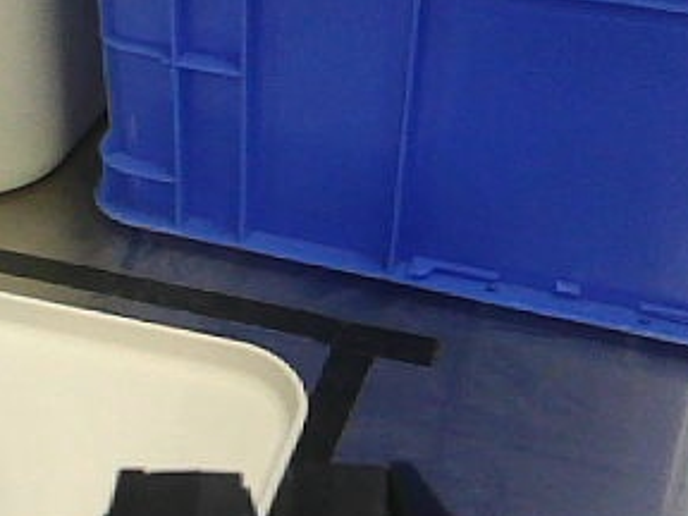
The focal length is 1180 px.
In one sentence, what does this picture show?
It shows a close view of a work surface holding a blue plastic bin and an off-white tray, with black tape stuck to the surface.
I'd like the distance from the camera to the tray located at (77, 428). Use mm. Roughly is fine.
404
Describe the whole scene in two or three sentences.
A blue plastic bin with raised ribs stands on a shiny, metallic-looking surface marked with strips of black tape. A cream-coloured tray lies in front of it, and part of a pale, rounded object shows at the upper left. Dark gripper tips poke in at the bottom edge.
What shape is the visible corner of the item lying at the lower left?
The corner is rounded.
